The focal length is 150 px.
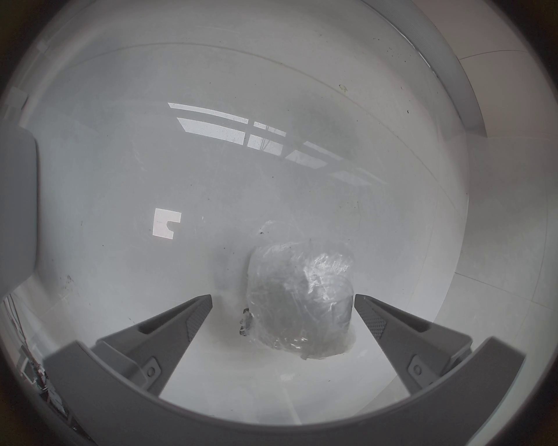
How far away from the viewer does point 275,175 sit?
0.110 meters

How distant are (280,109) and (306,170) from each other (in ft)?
0.182

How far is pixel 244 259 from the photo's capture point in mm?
111

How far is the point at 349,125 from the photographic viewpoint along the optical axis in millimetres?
125

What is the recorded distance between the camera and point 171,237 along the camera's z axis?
92 mm

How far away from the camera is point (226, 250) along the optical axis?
4.17 inches

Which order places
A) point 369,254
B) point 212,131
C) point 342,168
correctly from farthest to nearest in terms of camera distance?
1. point 369,254
2. point 342,168
3. point 212,131

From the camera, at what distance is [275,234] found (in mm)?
115

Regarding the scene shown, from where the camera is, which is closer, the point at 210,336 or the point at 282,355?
the point at 210,336

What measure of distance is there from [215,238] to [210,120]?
0.282 ft

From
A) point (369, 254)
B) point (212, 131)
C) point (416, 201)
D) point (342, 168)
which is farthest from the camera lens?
point (416, 201)

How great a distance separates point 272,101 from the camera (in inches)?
3.97

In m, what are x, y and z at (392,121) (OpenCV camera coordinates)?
(0.147, -0.132, 0.143)

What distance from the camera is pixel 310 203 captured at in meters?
0.122

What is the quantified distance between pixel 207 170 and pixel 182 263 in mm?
69

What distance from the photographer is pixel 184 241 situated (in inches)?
3.75

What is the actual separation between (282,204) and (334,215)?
5.0cm

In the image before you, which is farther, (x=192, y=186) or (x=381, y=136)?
(x=381, y=136)

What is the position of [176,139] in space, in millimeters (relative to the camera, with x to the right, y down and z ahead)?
(-72, -59, 85)

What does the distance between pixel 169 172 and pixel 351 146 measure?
0.156 meters

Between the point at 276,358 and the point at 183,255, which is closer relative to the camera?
the point at 183,255

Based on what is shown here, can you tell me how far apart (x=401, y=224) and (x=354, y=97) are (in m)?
0.166

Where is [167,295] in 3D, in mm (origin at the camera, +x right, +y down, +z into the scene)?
(-87, 57, 94)
